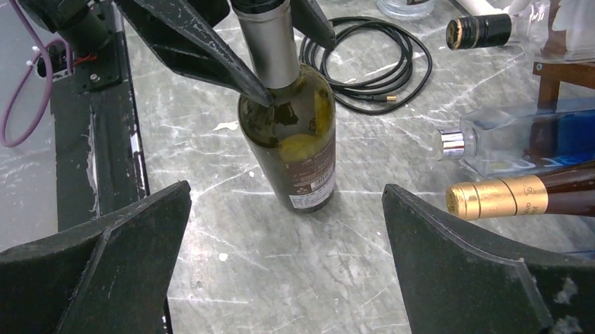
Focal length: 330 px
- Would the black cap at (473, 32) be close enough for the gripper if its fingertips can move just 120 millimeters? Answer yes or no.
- No
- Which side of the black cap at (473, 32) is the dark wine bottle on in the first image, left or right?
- Right
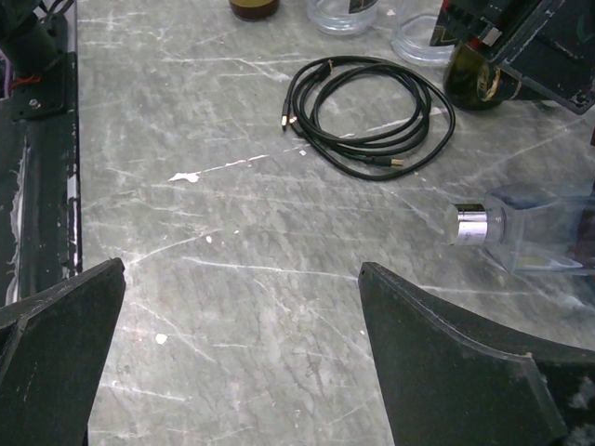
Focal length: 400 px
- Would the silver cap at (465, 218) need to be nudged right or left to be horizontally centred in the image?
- Left
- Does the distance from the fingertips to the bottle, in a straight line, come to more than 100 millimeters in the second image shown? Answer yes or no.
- Yes
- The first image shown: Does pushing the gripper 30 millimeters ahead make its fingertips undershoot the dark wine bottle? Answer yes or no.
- Yes
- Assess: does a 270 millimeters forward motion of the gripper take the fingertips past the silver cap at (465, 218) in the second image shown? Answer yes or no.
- Yes
